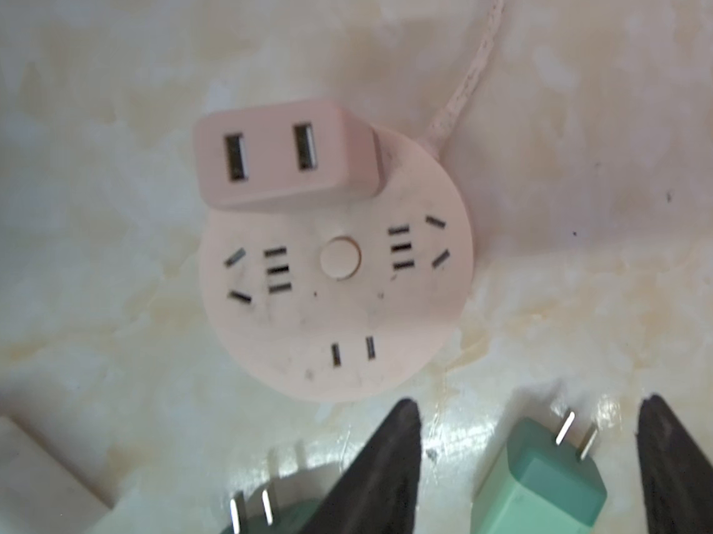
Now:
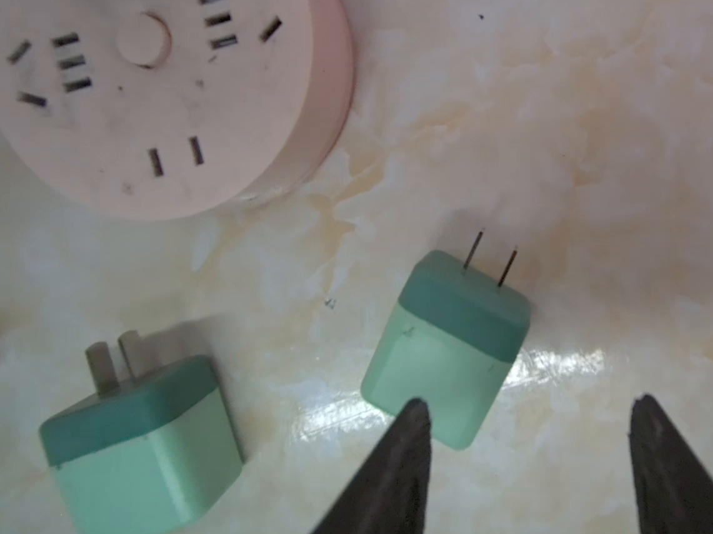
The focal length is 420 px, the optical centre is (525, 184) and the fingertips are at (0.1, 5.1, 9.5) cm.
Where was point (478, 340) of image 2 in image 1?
[569, 508]
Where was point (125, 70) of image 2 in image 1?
[321, 280]
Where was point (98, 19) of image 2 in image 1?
[305, 237]
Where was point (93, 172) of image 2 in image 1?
[282, 359]
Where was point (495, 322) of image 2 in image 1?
[583, 492]
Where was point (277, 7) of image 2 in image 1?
[448, 242]
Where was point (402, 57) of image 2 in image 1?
[511, 258]
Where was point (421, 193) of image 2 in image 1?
[515, 368]
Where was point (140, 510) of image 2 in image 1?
out of view
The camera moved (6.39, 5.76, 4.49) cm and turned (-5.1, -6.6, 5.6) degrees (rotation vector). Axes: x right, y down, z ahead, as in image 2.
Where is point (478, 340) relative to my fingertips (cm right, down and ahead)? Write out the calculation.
Same point in image 1: (569, 508)
Lens distortion: small
With the camera's turn undone = (569, 508) rotated by (5.1, 6.6, -5.6) degrees = (643, 451)
Parallax in x = 643 − 478 = 165 px
Pixels from centre = 643 − 525 = 118 px
Depth = (focal length × move right − pixels from centre × move ahead) ÷ parallax = (420 × 6.39 − 118 × 4.49) ÷ 165 = (2683.8 − 529.82) ÷ 165 = 2153.98 ÷ 165 = 13.1 cm
Right of the camera ≈ -1.5 cm
Down from the camera ≈ 4.5 cm
From the fingertips = (right, down, depth) − fingertips = (-1.5, 4.5, 13.1) − (0.1, 5.1, 9.5) = (-1.6, -0.6, 3.6) cm
Would the fingertips close on that exact spot? no
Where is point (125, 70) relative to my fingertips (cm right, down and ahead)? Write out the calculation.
Same point in image 1: (321, 280)
Lens distortion: small
With the camera's turn undone = (321, 280) rotated by (5.1, 6.6, -5.6) degrees = (388, 254)
Parallax in x = 388 − 125 = 263 px
Pixels from centre = 388 − 525 = -137 px
Depth = (focal length × move right − pixels from centre × move ahead) ÷ parallax = (420 × 6.39 − (-137) × 4.49) ÷ 263 = (2683.8 − (-615.13)) ÷ 263 = 3298.93 ÷ 263 = 12.5 cm
Right of the camera ≈ -12.0 cm
Down from the camera ≈ -3.2 cm
From the fingertips = (right, down, depth) − fingertips = (-12.0, -3.2, 12.5) − (0.1, 5.1, 9.5) = (-12.1, -8.3, 3.0) cm
Would the fingertips close on that exact spot? no
